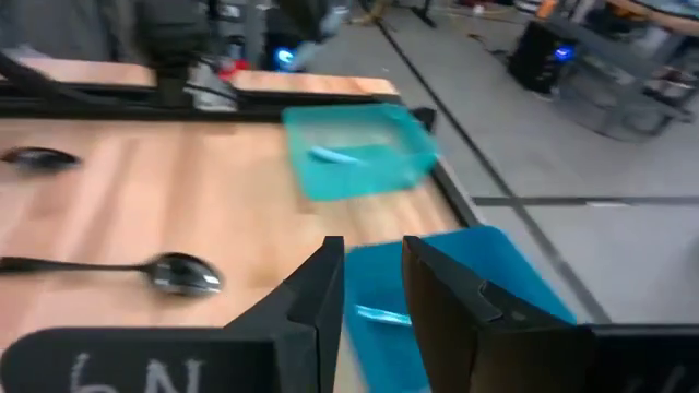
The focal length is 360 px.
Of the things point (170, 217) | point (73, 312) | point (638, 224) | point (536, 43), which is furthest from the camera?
point (536, 43)

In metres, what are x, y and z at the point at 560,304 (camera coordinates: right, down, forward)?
(0.189, 0.099, 0.312)

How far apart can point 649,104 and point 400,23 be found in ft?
8.199

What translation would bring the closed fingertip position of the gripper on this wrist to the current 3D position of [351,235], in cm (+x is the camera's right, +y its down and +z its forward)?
(-0.6, 3.2, 31.2)

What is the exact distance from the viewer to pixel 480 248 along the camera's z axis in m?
0.379

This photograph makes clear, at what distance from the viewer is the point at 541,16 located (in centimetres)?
321.1

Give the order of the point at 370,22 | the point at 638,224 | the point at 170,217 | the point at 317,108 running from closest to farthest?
the point at 170,217 < the point at 317,108 < the point at 638,224 < the point at 370,22

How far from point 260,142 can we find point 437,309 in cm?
48.7

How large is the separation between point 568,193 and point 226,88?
2096 mm

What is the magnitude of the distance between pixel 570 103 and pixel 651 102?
568 mm

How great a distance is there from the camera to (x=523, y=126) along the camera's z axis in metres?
2.607

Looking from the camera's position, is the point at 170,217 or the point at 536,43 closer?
the point at 170,217

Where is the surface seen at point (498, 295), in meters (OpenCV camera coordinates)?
(0.029, 0.020, 0.068)

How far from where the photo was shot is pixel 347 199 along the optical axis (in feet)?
1.533

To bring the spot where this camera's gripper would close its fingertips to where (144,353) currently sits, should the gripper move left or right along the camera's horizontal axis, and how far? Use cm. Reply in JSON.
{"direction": "left", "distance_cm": 3.0}

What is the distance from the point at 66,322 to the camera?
29.4 centimetres

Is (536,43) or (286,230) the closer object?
(286,230)

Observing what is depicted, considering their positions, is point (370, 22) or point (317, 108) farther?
point (370, 22)

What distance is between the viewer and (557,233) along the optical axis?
176.4 centimetres

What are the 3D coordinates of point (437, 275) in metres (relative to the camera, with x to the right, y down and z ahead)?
(0.019, 0.018, 0.077)

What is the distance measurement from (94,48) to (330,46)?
2.109 m

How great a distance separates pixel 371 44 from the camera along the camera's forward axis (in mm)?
3357

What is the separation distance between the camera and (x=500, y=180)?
2022mm

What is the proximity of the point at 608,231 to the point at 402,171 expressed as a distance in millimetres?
1901

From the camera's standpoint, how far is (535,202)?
1.927 meters

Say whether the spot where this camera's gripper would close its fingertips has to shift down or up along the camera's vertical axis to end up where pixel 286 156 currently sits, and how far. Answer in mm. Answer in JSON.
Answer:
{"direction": "up", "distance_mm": 71}

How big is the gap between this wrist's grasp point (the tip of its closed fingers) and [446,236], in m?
0.260
